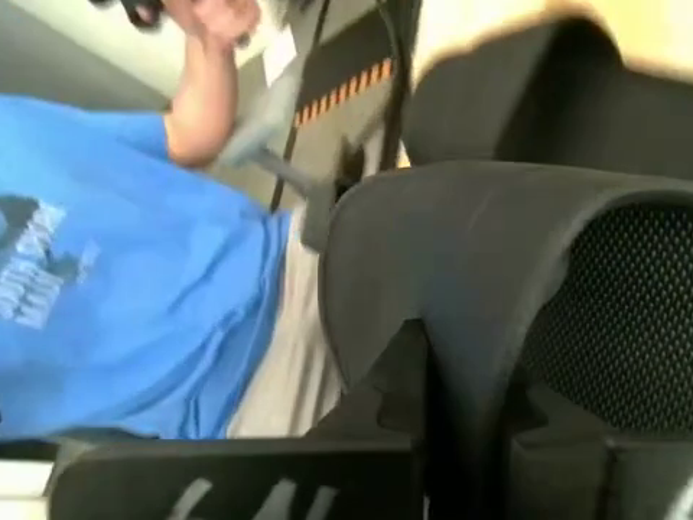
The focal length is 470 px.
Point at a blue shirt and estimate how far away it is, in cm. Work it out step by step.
Location: (103, 259)
Opposite edges: (107, 113), (107, 426)
Size in pixels = 426 - 113 = 313 px
Actual size ≈ 46.5 cm
Depth = focal length · actual size / size in pixels = 470 · 46.5 / 313 = 69.8 cm
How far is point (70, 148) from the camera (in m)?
0.661
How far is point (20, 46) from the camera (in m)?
2.663
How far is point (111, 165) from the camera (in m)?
0.688
